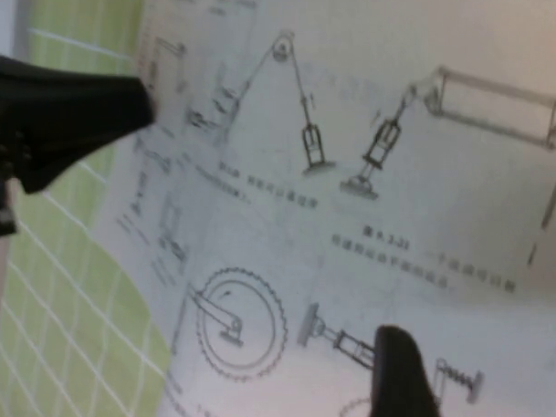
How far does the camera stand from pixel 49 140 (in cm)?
27.2

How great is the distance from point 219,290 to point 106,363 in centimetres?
16.0

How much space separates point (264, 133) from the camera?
0.224 meters

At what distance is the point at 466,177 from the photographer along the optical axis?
164mm

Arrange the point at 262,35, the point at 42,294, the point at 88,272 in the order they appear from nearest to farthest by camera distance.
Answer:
the point at 262,35
the point at 88,272
the point at 42,294

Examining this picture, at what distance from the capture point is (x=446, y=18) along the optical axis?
16.6 cm

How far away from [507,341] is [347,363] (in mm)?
56

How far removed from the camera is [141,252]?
0.968ft

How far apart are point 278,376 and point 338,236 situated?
0.206 ft

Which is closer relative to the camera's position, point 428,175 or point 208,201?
point 428,175

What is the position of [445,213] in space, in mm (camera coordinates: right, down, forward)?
(51, 2, 168)

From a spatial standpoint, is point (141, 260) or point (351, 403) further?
point (141, 260)

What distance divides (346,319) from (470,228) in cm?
5.5

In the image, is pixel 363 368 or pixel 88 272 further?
pixel 88 272

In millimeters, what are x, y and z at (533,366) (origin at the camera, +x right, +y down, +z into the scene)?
(70, 43, 151)

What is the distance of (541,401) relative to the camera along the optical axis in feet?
0.491

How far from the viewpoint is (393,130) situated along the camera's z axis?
7.12 inches

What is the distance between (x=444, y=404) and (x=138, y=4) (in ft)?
0.956

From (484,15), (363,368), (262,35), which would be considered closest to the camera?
(484,15)

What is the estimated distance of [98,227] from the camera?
13.21 inches

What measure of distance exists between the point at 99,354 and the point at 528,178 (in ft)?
1.001

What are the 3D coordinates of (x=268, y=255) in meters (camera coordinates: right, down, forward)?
(-0.004, 0.019, 0.220)

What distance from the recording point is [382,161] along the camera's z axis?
0.183 m
